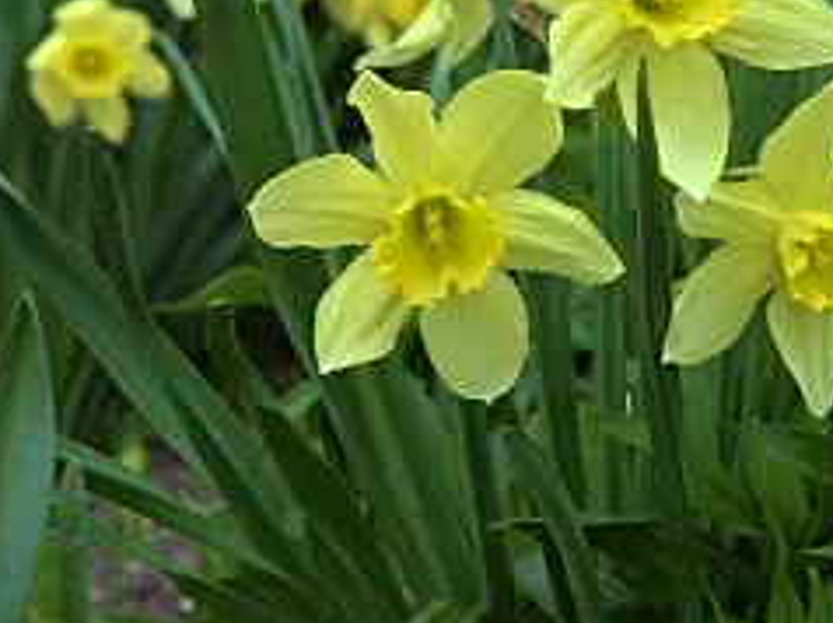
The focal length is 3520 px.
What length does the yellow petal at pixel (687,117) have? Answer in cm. Looks like 3.6 centimeters.
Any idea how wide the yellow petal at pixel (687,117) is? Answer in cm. That'd be about 1.8 centimeters.
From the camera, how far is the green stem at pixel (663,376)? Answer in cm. Roughly 88.8 centimeters from the viewpoint.
